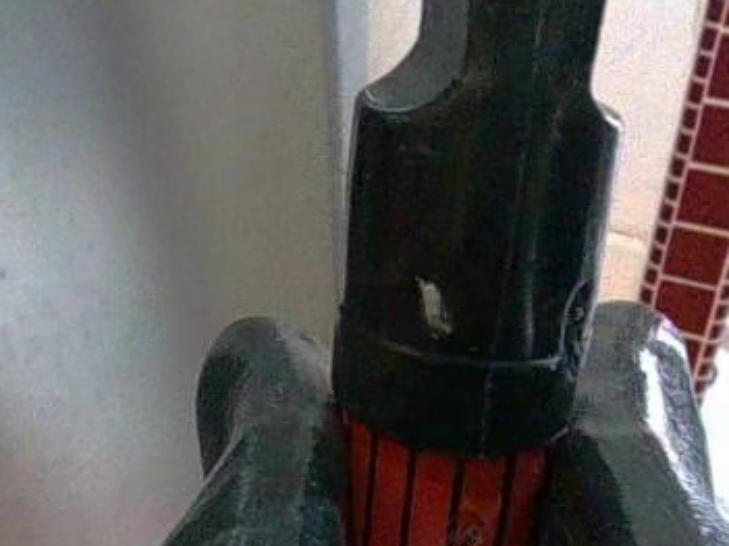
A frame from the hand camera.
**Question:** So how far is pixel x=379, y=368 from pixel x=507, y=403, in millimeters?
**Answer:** 11

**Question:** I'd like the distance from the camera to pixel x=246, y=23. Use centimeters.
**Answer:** 58.8

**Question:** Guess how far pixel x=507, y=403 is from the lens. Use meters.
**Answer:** 0.072

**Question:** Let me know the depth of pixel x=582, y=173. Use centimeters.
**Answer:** 6.8

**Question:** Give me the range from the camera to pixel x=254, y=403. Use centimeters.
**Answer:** 8.1

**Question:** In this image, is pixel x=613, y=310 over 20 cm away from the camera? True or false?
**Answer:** False.

